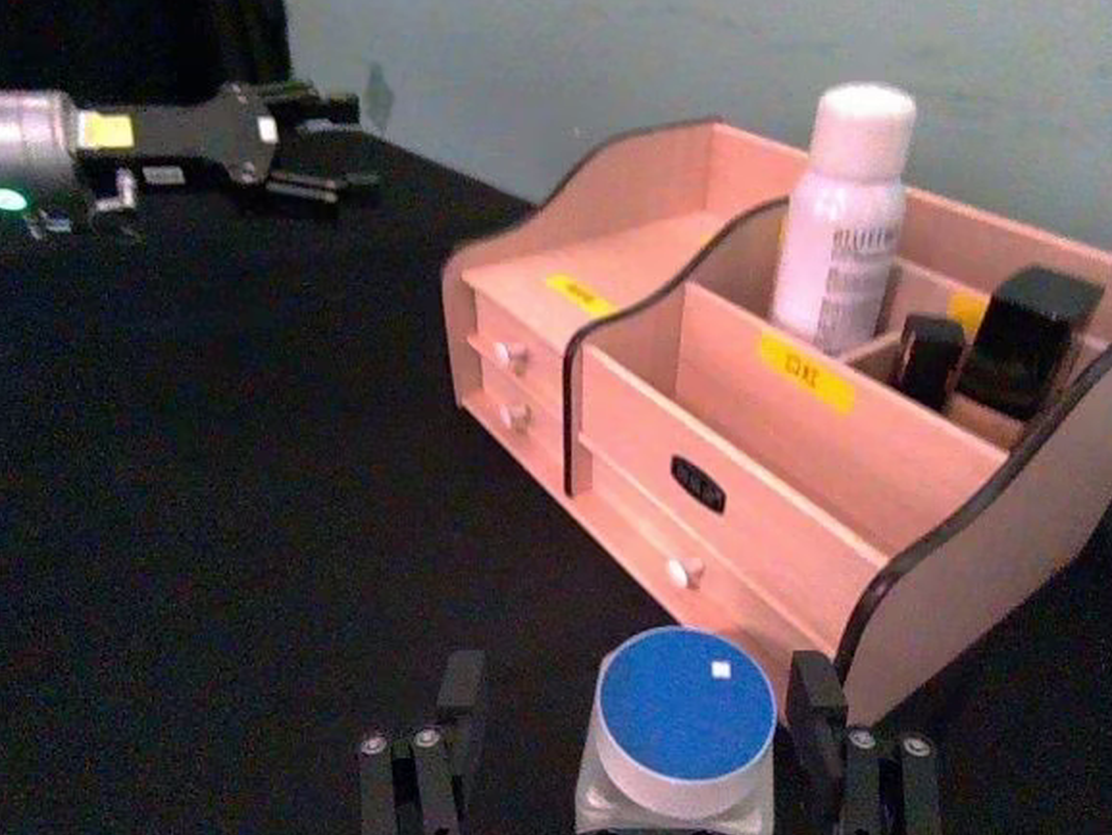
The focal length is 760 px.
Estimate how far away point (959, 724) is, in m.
0.284
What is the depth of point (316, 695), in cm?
29.1
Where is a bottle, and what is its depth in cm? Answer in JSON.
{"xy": [845, 212], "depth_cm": 28.2}
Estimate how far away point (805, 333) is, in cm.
31.5
